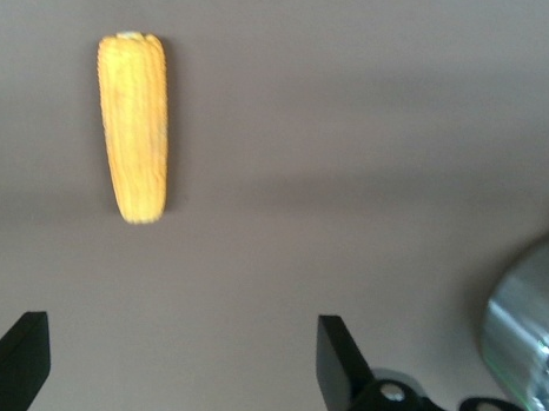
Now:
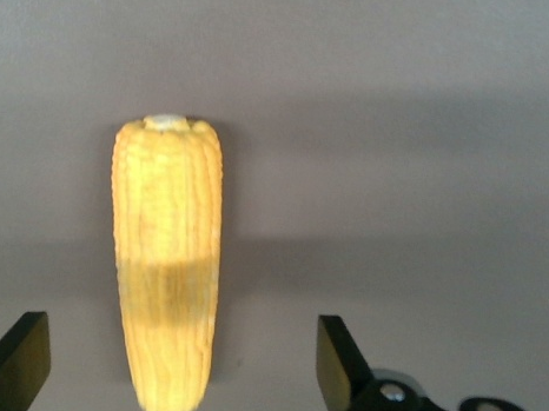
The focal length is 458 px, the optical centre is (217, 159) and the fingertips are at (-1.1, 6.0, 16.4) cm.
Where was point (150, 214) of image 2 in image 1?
[121, 88]
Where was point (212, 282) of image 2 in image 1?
[161, 133]
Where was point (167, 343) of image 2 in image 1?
[135, 169]
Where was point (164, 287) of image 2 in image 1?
[132, 133]
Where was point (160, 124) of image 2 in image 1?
[125, 35]
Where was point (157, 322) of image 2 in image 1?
[128, 156]
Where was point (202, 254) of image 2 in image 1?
[153, 113]
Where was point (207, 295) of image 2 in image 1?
[158, 140]
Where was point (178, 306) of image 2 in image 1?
[140, 146]
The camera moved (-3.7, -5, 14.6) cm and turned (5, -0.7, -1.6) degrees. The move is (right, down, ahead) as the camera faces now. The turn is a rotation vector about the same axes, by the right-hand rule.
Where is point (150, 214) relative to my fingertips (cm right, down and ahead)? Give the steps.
Same point in image 1: (121, 88)
Lens distortion: small
With the camera's turn undone = (121, 88) rotated by (-5, 0.7, 1.6) degrees = (129, 126)
Parallax in y = 126 − 214 = -88 px
Pixels from centre = 126 − 159 = -33 px
Depth = (focal length × move down − pixels from centre × move ahead) / parallax = (458 × (-5) − (-33) × 14.6) / (-88) = (-2290 − (-481.8)) / (-88) = -1808.2 / (-88) = 20.5 cm
Right of the camera = (x − centre x) × depth / focal length = (150 − 217) × 20.5 / 458 = -3.0 cm
Down from the camera = (y − centre y) × depth / focal length = (214 − 159) × 20.5 / 458 = 2.5 cm
Offset = (right, down, depth) − fingertips = (-3.0, 2.5, 20.5) − (-1.1, 6.0, 16.4) = (-1.9, -3.5, 4.1) cm
If I closed now, would that point be between the fingertips? no
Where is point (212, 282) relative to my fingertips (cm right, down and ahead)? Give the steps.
Same point in image 1: (161, 133)
Lens distortion: small
With the camera's turn undone = (161, 133) rotated by (-5, 0.7, 1.6) degrees = (167, 172)
Parallax in y = 172 − 282 = -110 px
Pixels from centre = 172 − 159 = 13 px
Depth = (focal length × move down − pixels from centre × move ahead) / parallax = (458 × (-5) − 13 × 14.6) / (-110) = (-2290 − 189.8) / (-110) = -2479.8 / (-110) = 22.5 cm
Right of the camera = (x − centre x) × depth / focal length = (212 − 217) × 22.5 / 458 = -0.2 cm
Down from the camera = (y − centre y) × depth / focal length = (282 − 159) × 22.5 / 458 = 6.0 cm
Offset = (right, down, depth) − fingertips = (-0.2, 6.0, 22.5) − (-1.1, 6.0, 16.4) = (0.9, 0.0, 6.1) cm
If I closed now, would that point be between the fingertips? no
